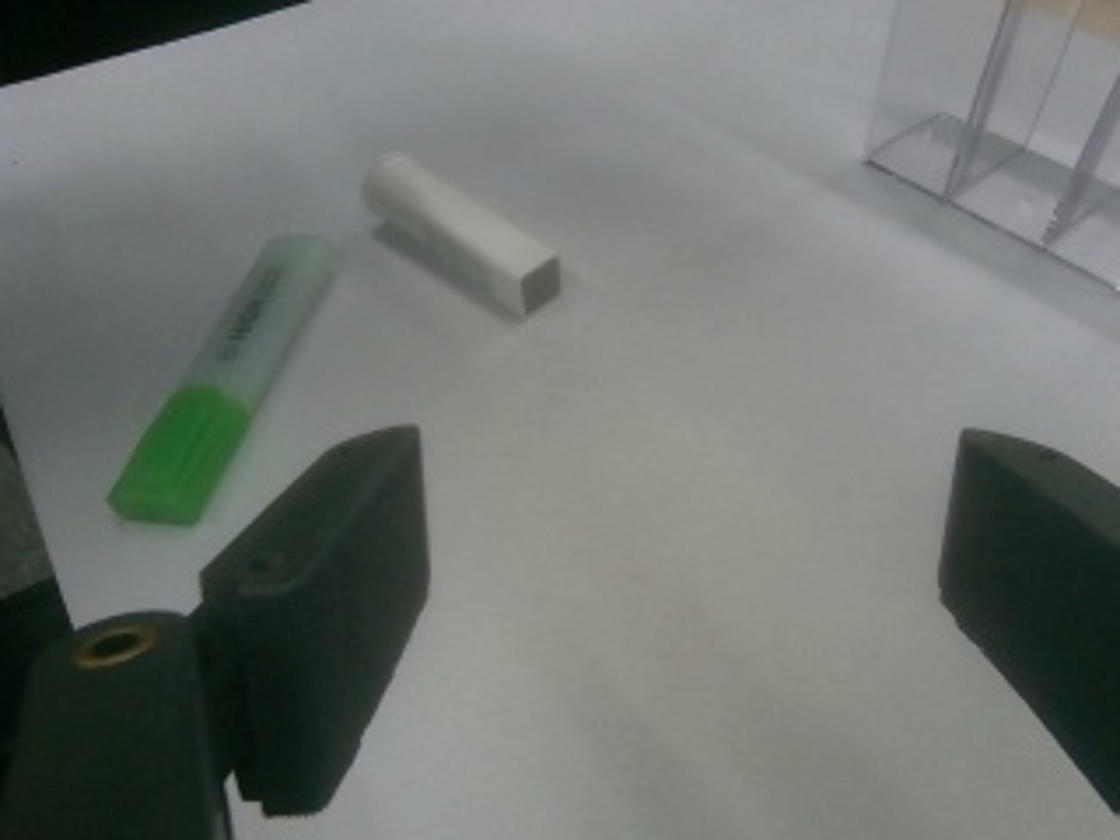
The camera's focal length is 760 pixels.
### From this photo, how wide is the small white stick? (Unit: cm) Reply in plain English.
The real-world width of the small white stick is close to 2.6 cm.

### distance from the small white stick located at (460, 232) to the box located at (1097, 159)? (Unit: cm) Reply in plain English.
The real-world distance between the small white stick and the box is approximately 21.2 cm.

### Tell me the width of the green marker in the real world. (Unit: cm) Reply in plain English.
The green marker is roughly 2.4 cm across.

